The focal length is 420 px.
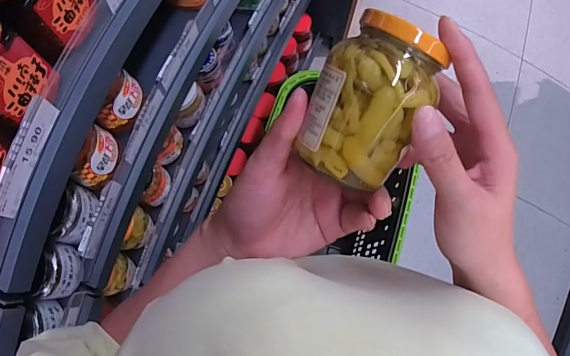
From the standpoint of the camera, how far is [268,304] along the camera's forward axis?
0.193 meters

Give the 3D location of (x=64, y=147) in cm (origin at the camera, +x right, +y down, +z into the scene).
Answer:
(-19.0, -3.4, 33.1)

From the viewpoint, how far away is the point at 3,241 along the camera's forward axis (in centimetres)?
30.5

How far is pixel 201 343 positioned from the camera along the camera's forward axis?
0.177m

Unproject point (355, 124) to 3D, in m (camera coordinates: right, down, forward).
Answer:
(0.035, -0.028, 0.214)

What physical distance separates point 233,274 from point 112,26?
0.276 metres

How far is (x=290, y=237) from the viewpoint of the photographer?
0.284 metres

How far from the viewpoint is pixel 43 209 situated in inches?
12.78

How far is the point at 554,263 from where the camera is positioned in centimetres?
142.8

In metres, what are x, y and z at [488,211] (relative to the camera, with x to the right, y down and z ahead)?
(0.108, 0.015, 0.206)

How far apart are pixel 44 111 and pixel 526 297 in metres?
0.390

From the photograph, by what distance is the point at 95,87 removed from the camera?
1.138ft

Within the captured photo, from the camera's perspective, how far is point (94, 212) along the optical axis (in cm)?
47.6

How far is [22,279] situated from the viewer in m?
0.314
